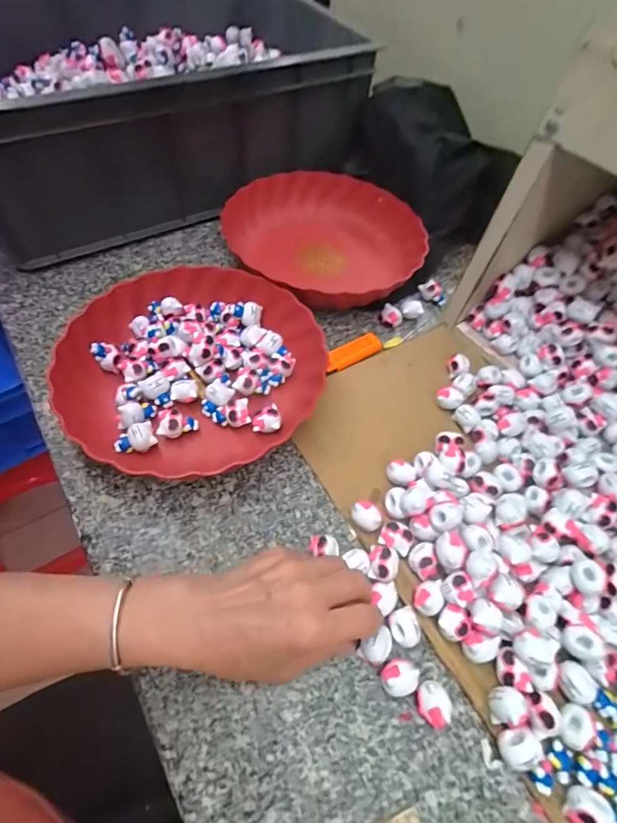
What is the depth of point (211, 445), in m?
0.404
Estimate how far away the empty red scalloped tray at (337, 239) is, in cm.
54.5
